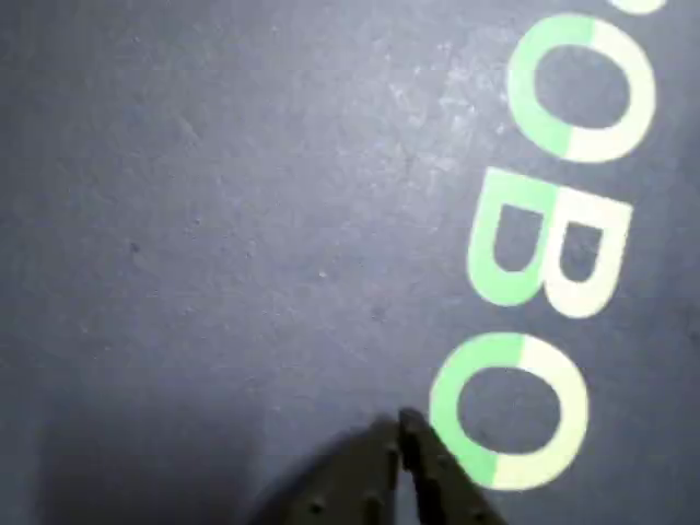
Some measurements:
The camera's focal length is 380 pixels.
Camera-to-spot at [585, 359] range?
about 3.9 inches

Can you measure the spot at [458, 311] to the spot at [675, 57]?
about 3.6 inches

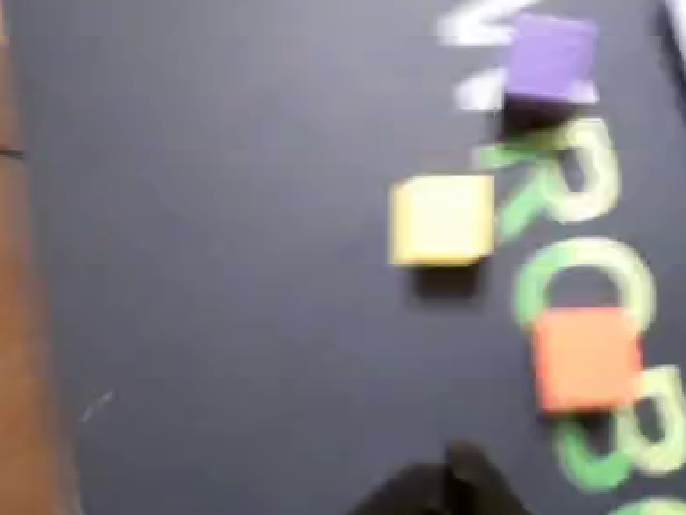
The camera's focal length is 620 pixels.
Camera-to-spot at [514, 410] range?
about 7.7 inches

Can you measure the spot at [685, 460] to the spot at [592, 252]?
about 2.7 inches

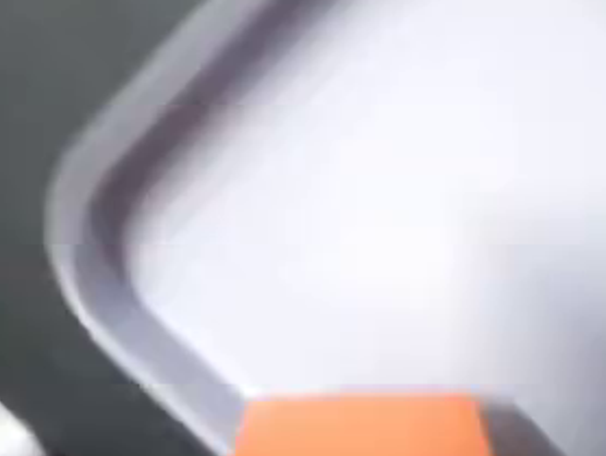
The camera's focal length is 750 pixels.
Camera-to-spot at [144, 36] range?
about 3.7 inches

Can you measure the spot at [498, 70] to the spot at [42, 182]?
about 2.4 inches

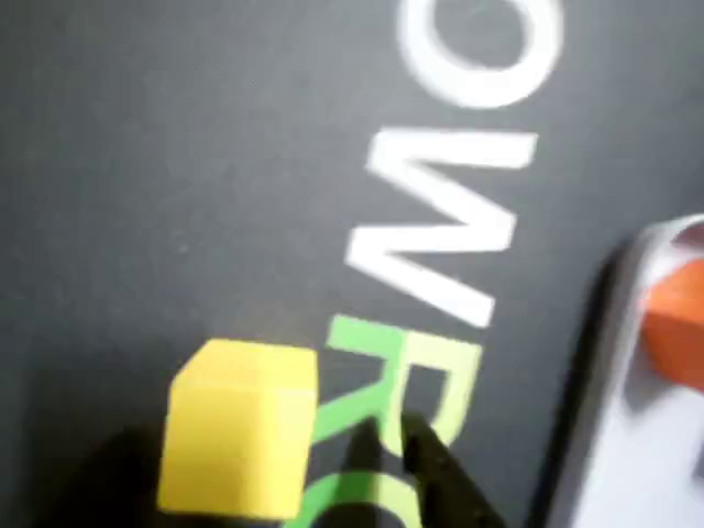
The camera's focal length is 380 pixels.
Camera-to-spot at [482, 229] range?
about 3.7 inches

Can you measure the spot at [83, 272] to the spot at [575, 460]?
about 4.9 inches

